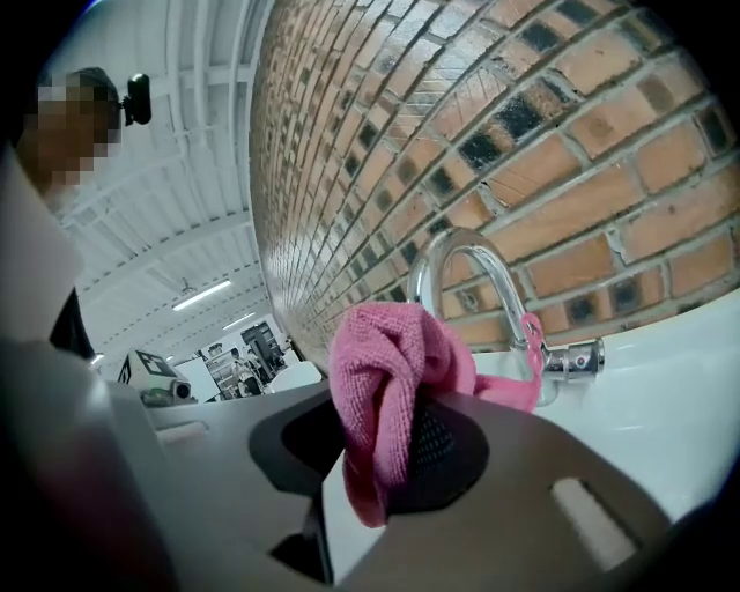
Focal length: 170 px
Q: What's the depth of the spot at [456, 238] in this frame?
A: It's 0.127 m away.
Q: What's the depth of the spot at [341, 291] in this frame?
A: It's 0.644 m away.
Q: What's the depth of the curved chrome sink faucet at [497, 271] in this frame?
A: It's 0.151 m away.
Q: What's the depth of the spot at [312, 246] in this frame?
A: It's 0.674 m away.
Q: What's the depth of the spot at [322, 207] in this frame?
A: It's 0.499 m away.
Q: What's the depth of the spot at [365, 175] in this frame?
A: It's 0.324 m away.
